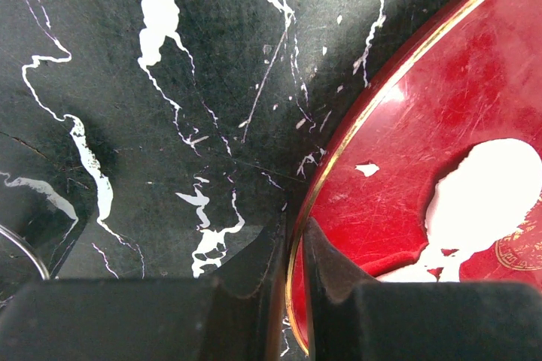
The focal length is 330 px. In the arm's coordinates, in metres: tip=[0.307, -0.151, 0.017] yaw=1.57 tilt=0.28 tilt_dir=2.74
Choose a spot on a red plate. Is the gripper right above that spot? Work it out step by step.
Red plate: pixel (506, 71)
Where the gripper would land: (293, 221)
Gap right in the image ≈ 0.079 m
Gap up in the image ≈ 0.066 m
Image right, in the arm's axes = (cos(yaw), sin(yaw)) = (cos(1.57), sin(1.57)) = (0.001, 1.000)
Image up, in the arm's axes = (-sin(yaw), cos(yaw)) = (-1.000, 0.001)
Move = gap right × image right + gap up × image up = 0.079 × (0.001, 1.000) + 0.066 × (-1.000, 0.001) = (-0.066, 0.079) m
Goal = tip + move = (0.307, -0.151) + (-0.066, 0.079) = (0.241, -0.072) m
Length of the move = √((-0.066)² + 0.079²) = 0.103 m
Lined up (within 0.02 m)? 0.103 ≥ 0.02, so no
